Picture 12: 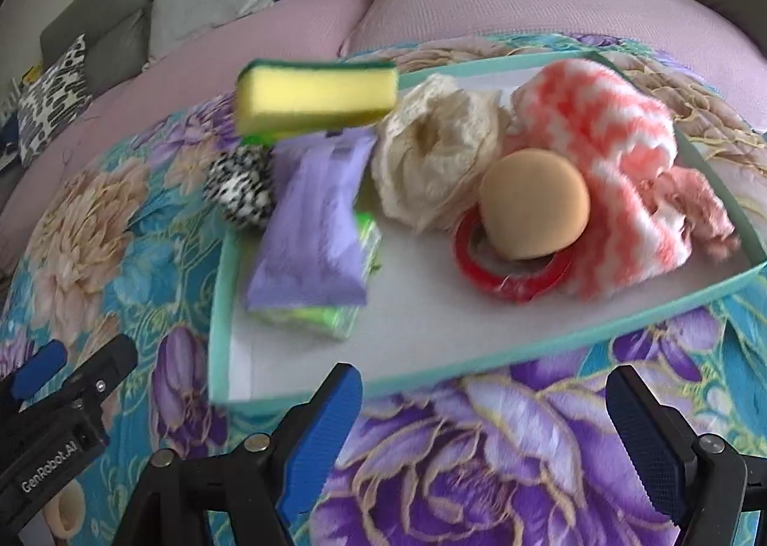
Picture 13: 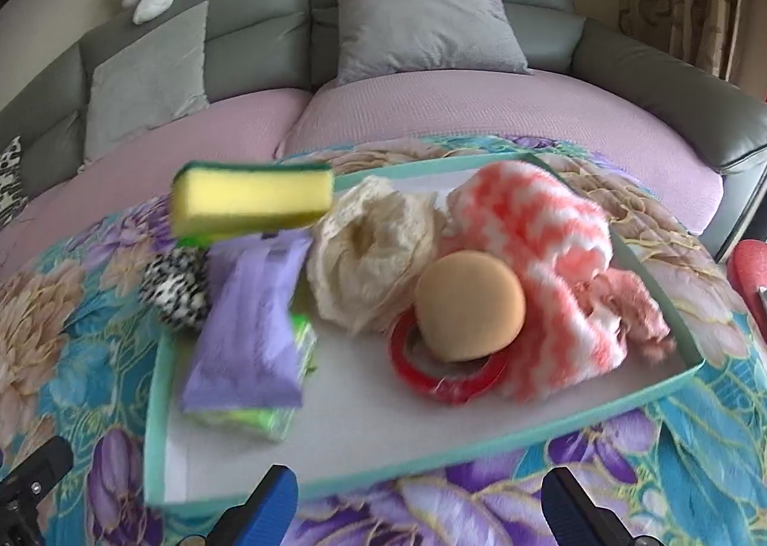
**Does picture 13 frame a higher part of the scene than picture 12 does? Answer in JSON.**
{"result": "yes"}

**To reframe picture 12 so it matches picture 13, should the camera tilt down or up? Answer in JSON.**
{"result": "up"}

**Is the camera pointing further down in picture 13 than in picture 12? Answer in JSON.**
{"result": "no"}

